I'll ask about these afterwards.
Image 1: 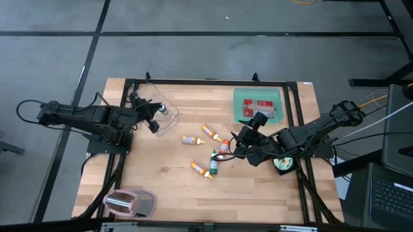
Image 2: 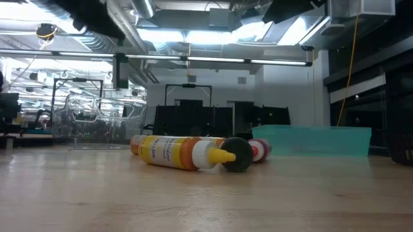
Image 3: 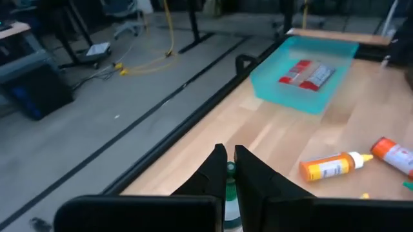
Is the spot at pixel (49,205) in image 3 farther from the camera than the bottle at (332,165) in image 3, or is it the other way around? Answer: spot at pixel (49,205) in image 3
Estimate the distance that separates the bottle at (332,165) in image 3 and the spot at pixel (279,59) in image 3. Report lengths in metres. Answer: 0.39
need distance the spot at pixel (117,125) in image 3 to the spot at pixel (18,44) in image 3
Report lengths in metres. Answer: 1.46
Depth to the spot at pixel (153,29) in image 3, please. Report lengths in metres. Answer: 3.95
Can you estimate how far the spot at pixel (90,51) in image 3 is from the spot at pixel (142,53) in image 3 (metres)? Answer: 0.79
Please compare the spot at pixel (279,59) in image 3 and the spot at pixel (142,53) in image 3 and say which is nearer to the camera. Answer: spot at pixel (279,59) in image 3
